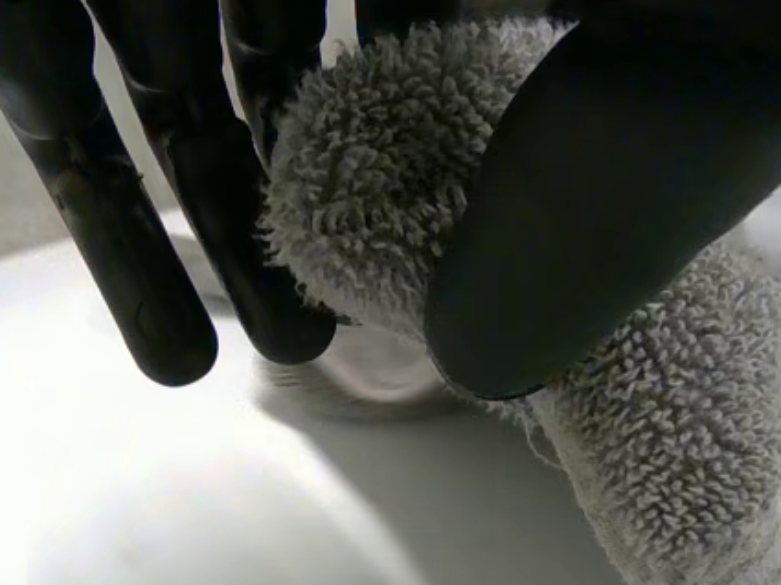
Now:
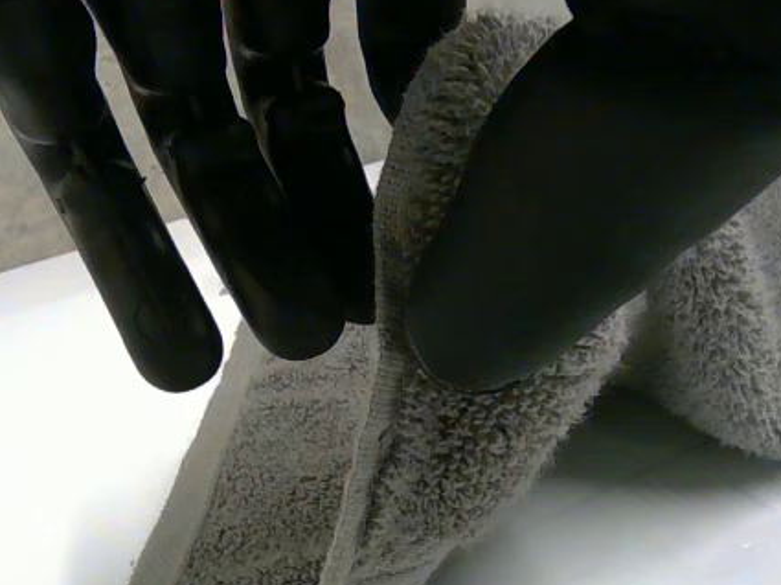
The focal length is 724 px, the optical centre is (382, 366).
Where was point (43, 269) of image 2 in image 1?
out of view
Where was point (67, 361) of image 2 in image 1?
out of view
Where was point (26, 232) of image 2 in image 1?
out of view
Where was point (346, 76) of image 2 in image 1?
hidden
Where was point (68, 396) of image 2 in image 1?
out of view
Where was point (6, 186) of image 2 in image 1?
out of view
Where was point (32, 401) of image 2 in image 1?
out of view
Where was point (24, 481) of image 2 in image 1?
out of view
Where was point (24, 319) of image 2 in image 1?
out of view
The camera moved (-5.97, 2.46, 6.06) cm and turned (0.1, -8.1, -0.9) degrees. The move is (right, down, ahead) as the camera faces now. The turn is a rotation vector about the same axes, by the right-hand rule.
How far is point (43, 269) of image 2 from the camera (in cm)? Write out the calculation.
In image 1: out of view, so can't triangulate
Depth ≈ 59.2 cm
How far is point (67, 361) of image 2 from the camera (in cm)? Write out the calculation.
In image 1: out of view, so can't triangulate
Depth ≈ 38.2 cm
